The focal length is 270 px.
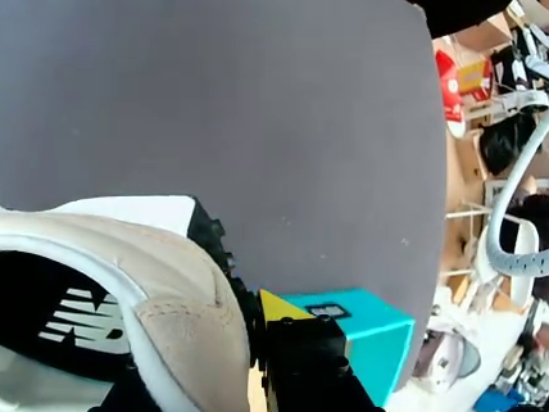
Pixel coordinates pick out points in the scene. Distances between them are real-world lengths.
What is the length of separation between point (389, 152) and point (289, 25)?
28.6 centimetres

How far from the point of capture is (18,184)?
0.279 metres

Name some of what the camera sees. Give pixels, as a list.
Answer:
- insole [75,322]

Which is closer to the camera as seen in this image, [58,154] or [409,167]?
[58,154]

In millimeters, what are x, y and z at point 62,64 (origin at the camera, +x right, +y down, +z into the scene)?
(-327, -220, 285)

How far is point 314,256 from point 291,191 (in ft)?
0.360

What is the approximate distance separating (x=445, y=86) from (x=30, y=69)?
5.708ft

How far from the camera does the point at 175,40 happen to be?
33.9cm

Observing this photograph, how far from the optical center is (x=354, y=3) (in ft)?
1.410

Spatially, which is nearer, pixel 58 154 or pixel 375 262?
pixel 58 154

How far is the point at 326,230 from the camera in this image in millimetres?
429

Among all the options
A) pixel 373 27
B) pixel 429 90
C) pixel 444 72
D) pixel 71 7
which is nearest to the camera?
pixel 71 7

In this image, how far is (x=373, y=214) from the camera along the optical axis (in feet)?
1.496

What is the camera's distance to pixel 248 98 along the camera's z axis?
14.93 inches

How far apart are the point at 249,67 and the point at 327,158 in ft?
0.616

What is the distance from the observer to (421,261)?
50.4 centimetres

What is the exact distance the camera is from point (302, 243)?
41.8cm

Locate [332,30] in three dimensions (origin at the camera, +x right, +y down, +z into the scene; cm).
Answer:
(11.8, -31.7, 41.6)
